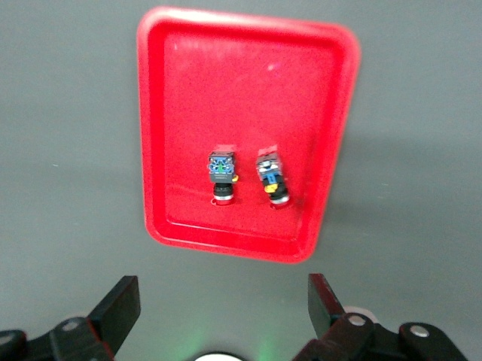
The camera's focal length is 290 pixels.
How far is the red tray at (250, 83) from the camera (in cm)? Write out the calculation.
Real size ≈ 33.8 cm
Edges: (226, 253), (252, 16)
Apparent size = √((252 − 226)² + (253 − 16)²) = 238 px
Distance from the camera = focal length × real size ÷ apparent size = 290 × 33.8 ÷ 238 = 41.2 cm
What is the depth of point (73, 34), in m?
0.385
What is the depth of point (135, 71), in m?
0.396
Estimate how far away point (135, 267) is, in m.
0.535
